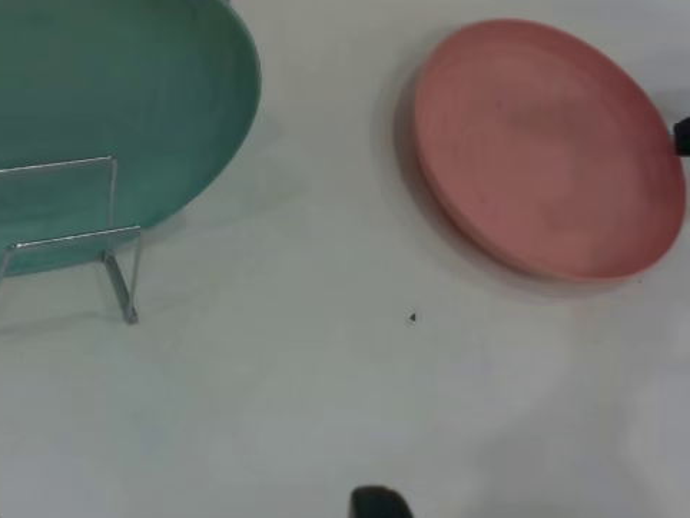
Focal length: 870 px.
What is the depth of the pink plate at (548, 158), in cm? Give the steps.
True size ≈ 19.9 cm
Edges: (438, 46), (654, 262)
Size in the image = √((654 − 438)² + (262 − 46)²) = 305 px
Distance = focal length × true size ÷ size in the image = 870 × 19.9 ÷ 305 = 56.8 cm
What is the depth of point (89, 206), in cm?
45.3
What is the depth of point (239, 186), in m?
0.522
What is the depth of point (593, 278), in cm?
55.3
